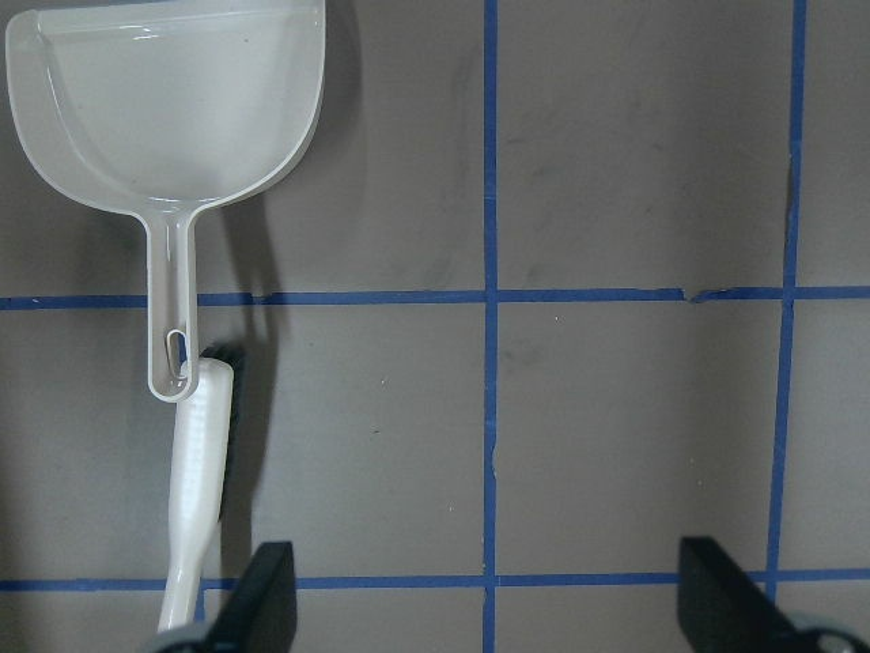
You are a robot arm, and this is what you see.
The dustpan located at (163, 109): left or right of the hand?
left
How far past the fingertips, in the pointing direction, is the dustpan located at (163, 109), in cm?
around 33.7 cm
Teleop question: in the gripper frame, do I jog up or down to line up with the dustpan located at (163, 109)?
up
